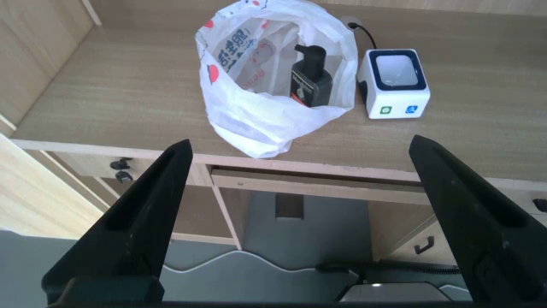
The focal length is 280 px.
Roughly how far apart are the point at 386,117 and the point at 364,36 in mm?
251

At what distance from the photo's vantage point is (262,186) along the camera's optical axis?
571mm

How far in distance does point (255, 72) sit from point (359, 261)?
0.82m

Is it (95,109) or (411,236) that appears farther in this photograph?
(411,236)

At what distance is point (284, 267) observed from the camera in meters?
1.03

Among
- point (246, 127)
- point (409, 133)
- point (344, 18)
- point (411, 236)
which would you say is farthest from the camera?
point (411, 236)

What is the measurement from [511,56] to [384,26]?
0.27m

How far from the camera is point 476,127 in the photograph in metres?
0.50

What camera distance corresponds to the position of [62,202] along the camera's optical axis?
0.72 metres

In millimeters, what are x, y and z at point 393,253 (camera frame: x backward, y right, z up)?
(-882, 370, -286)

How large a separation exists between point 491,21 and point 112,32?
2.911 ft

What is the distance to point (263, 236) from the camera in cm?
109.7

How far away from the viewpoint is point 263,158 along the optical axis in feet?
1.45

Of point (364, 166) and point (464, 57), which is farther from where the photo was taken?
point (464, 57)

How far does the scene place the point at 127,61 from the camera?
0.57 metres

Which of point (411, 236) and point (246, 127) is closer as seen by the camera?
point (246, 127)

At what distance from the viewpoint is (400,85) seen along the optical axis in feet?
1.53

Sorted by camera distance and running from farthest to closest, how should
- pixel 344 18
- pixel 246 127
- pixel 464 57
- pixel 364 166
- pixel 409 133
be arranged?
pixel 344 18
pixel 464 57
pixel 409 133
pixel 364 166
pixel 246 127

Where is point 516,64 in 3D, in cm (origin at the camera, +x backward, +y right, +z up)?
(-59.2, 50.9, 20.7)

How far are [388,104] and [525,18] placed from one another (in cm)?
53.6

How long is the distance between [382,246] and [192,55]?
832mm

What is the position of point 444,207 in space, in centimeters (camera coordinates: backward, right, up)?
(-10.4, 6.2, -1.7)

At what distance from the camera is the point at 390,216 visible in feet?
2.98
